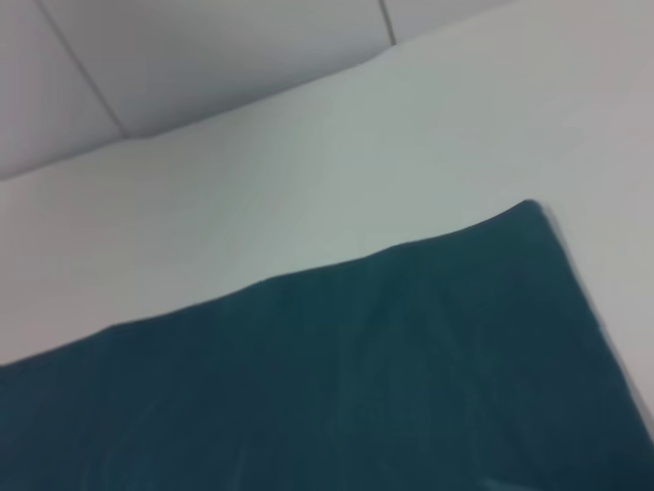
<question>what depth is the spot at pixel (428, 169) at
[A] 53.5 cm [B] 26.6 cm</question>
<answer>A</answer>
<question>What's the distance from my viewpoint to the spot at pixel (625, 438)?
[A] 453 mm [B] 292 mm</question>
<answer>B</answer>
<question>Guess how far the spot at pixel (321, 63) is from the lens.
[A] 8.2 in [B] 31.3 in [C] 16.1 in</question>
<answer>B</answer>
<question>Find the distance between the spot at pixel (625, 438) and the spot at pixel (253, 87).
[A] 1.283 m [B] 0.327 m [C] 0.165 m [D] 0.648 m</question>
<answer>D</answer>
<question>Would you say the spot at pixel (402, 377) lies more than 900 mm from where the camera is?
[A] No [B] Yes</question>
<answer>A</answer>
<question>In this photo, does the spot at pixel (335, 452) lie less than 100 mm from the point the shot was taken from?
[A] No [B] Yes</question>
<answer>A</answer>
